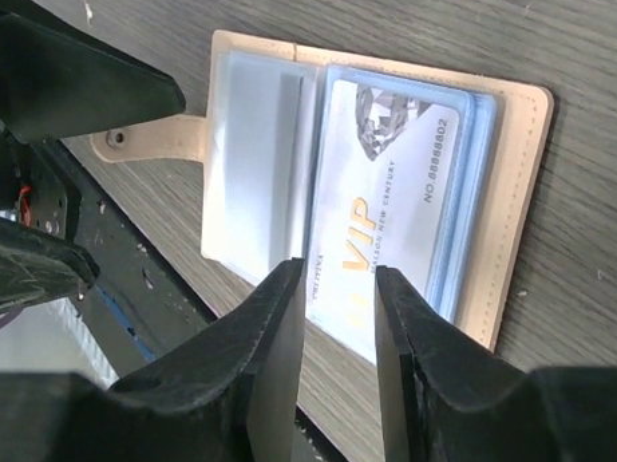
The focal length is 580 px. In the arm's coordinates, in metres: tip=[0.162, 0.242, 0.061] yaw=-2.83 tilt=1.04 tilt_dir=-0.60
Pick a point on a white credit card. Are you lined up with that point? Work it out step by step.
White credit card: at (387, 143)
Where the gripper would land if lowered vertically: (431, 253)
Error right in the picture ≈ -0.018 m
Error up in the picture ≈ 0.033 m
Picture right, in the arm's axes = (cos(yaw), sin(yaw)) = (cos(-2.83), sin(-2.83)) = (-0.952, -0.307)
Picture up, in the arm's axes = (-sin(yaw), cos(yaw)) = (0.307, -0.952)
Move = error right × picture right + error up × picture up = -0.018 × (-0.952, -0.307) + 0.033 × (0.307, -0.952) = (0.027, -0.026) m
New position = tip + move = (0.162, 0.242) + (0.027, -0.026) = (0.189, 0.216) m
Length of the move = √(0.027² + (-0.026)²) = 0.037 m
Lined up (within 0.02 m)? 0.037 ≥ 0.02, so no
